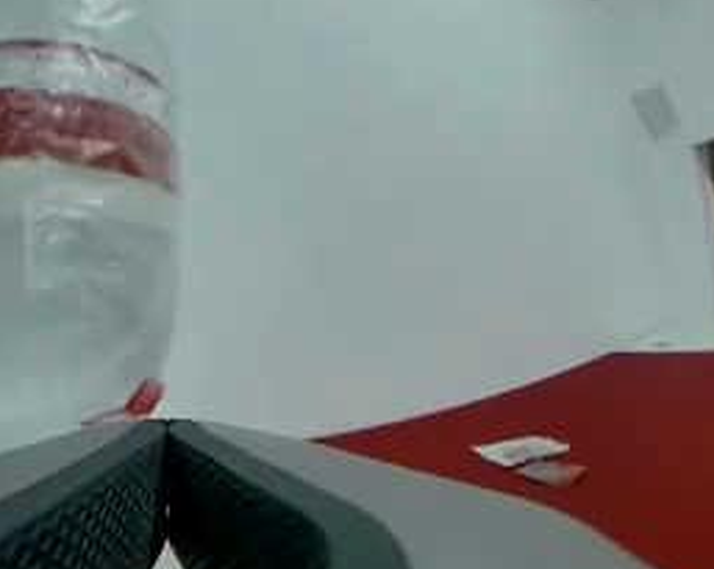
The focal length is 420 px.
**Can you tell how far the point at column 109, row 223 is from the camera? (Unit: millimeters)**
237 millimeters.

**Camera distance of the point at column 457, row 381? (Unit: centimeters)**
79.2 centimeters.

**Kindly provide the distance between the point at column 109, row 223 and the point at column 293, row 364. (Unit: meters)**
0.399 meters.

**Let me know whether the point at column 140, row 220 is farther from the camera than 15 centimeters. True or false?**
True.

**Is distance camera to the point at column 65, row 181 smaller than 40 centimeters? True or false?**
True.

